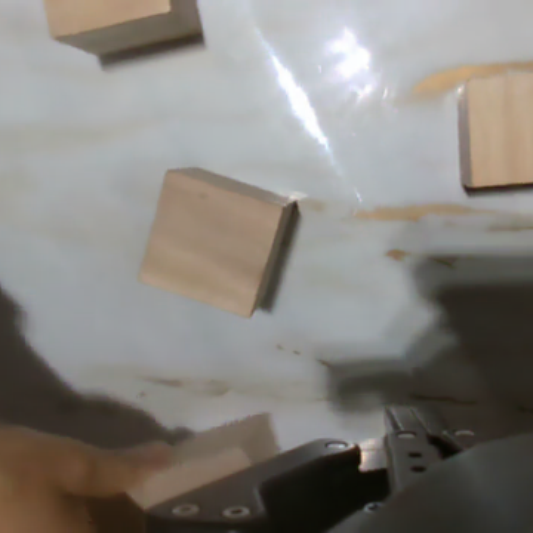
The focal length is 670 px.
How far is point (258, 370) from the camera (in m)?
0.397
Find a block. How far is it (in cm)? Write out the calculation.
Position in the image: (517, 105)
Opposite edges: (515, 74), (520, 184)
Size in the image = √((520 − 515)² + (184 − 74)²) = 110 px
True size ≈ 5.0 cm
Depth = focal length × true size / size in the image = 670 × 5.0 / 110 = 30.5 cm
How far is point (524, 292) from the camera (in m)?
0.373
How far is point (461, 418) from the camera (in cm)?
38.8
